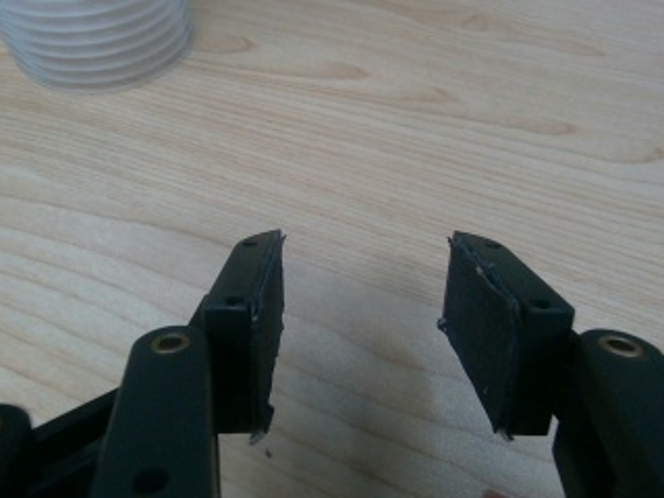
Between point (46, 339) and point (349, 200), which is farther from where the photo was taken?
point (349, 200)

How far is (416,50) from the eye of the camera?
19.5cm

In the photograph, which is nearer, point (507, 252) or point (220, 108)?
point (507, 252)

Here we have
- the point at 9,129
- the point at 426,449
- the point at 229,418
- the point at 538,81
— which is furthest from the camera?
the point at 538,81

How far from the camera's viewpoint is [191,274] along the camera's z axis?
0.419 ft

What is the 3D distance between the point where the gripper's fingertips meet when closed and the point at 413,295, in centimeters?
2.5

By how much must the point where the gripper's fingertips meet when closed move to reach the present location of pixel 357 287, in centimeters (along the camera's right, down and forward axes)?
(0.1, 0.3, 1.7)

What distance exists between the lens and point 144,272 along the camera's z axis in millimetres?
127

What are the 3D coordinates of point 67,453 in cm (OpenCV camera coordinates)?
(-3.7, 2.9, 6.1)

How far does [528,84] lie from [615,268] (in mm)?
89

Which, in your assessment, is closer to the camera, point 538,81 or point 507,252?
point 507,252

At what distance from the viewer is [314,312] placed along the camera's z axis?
125mm

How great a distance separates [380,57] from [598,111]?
91 mm

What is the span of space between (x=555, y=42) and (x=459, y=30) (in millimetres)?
44

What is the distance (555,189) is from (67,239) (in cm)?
15.8

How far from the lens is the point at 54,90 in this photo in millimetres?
165

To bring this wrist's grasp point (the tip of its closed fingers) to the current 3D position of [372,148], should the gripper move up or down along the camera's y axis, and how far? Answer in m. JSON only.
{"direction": "up", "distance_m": 0.044}

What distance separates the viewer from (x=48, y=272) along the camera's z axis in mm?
125

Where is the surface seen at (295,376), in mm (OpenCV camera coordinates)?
(-9, 32, 114)

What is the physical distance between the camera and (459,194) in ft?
0.499

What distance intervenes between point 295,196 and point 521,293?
87 mm

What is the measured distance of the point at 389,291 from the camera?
0.427ft

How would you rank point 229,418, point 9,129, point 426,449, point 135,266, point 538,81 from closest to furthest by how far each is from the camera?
1. point 229,418
2. point 426,449
3. point 135,266
4. point 9,129
5. point 538,81

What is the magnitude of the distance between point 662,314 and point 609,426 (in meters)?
0.098

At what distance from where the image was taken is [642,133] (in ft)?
0.578

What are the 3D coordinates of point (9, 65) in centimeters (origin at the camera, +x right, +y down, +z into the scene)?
(-12.6, -7.2, 17.1)

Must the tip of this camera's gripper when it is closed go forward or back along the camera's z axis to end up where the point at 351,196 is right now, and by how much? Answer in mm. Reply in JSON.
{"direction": "forward", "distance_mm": 36}
